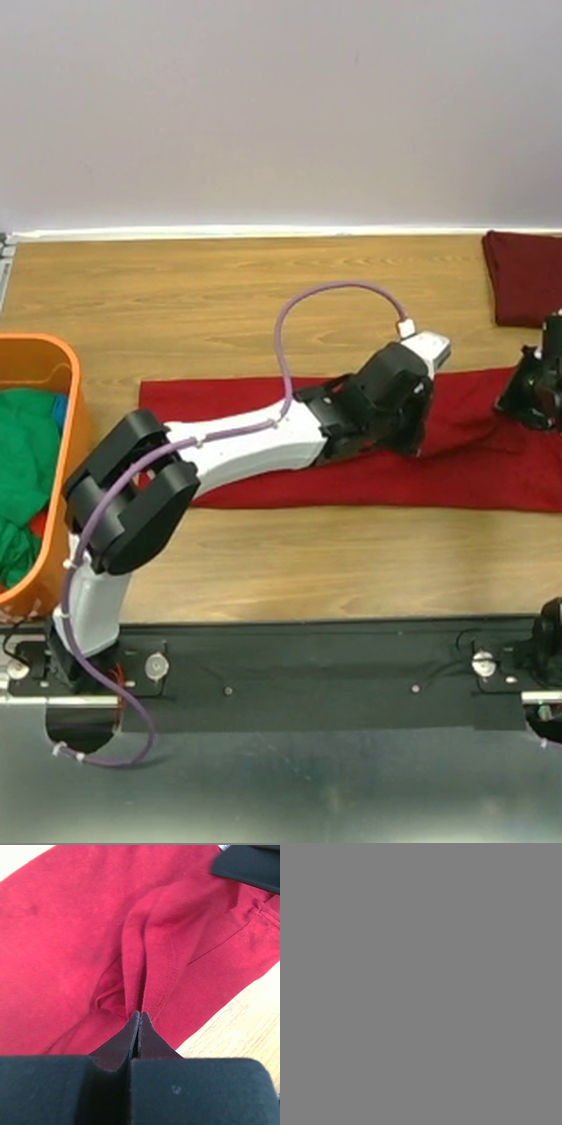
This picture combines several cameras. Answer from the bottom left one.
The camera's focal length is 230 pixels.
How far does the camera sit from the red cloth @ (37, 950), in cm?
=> About 21.1 cm
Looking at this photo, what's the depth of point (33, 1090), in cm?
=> About 3.1 cm
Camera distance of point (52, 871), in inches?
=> About 8.5 in
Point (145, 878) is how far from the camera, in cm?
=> About 23.6 cm
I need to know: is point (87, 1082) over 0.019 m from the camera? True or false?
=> True
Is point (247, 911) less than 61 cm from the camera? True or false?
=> True
